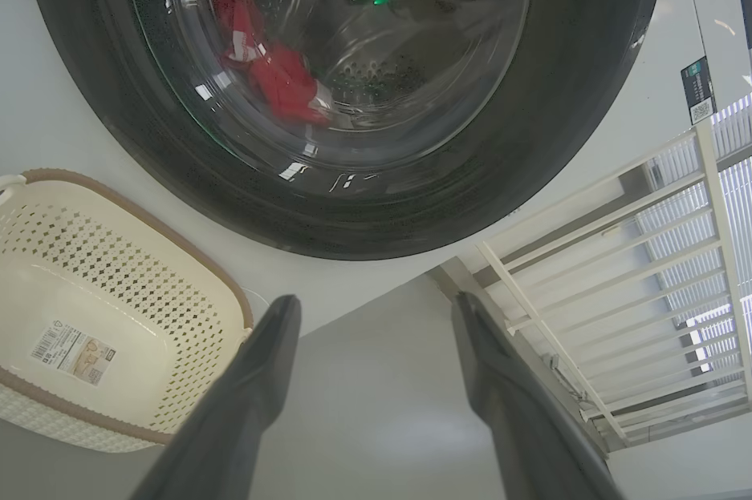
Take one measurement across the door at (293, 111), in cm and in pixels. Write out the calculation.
Physical size ~ 45.9 cm
Endpoints: (93, 111), (607, 111)
Size in the image = 607 - 93 = 514 px
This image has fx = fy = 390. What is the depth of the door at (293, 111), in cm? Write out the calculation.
Depth = focal length * physical size / size in the image = 390 * 45.9 / 514 = 34.8 cm
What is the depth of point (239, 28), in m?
0.403
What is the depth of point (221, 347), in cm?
50.3
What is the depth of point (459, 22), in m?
0.371
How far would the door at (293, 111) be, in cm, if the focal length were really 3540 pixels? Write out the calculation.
Depth = focal length * physical size / size in the image = 3540 * 45.9 / 514 = 316.1 cm
